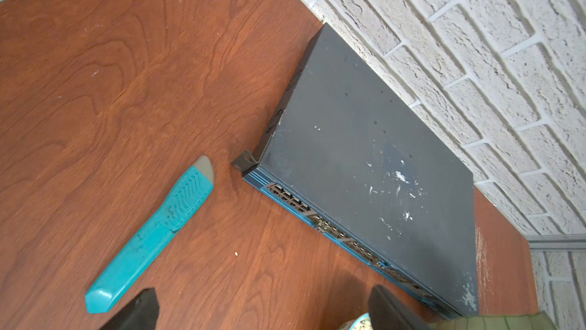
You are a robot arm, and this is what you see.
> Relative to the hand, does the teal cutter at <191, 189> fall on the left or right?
Left, no doubt.
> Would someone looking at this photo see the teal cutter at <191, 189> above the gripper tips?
Yep.
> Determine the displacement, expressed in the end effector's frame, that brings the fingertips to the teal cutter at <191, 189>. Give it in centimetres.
It's 7.7 cm to the left, 4.3 cm down and 14.1 cm forward in the gripper's frame.
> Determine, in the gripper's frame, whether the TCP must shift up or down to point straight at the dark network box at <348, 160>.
Move the gripper down.
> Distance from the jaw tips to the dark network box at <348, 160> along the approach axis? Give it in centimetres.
Roughly 22.7 cm ahead of the tips.
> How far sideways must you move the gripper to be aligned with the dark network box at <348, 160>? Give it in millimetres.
117 mm to the right, approximately.
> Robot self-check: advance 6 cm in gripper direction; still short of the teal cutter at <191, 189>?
yep
